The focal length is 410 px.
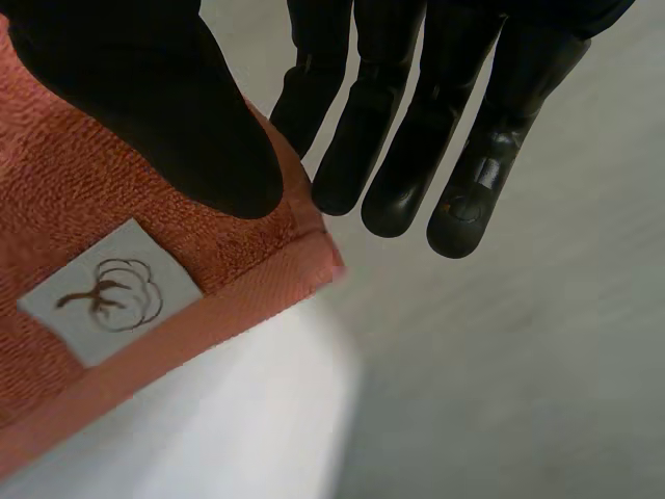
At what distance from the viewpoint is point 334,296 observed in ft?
1.739

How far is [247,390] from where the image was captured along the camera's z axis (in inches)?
15.16

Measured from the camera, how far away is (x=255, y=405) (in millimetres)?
385

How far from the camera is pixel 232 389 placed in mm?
373
